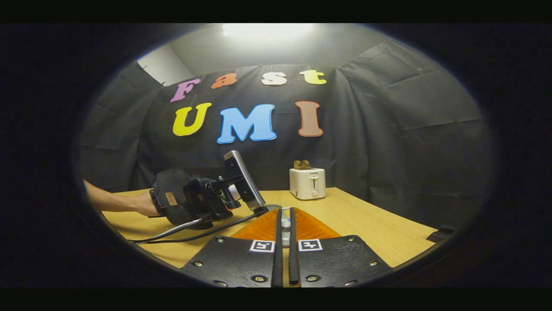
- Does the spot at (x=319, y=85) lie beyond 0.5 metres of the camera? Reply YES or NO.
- YES
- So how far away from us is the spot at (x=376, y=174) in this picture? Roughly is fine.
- 0.57 metres
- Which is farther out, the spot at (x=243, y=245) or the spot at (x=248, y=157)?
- the spot at (x=248, y=157)
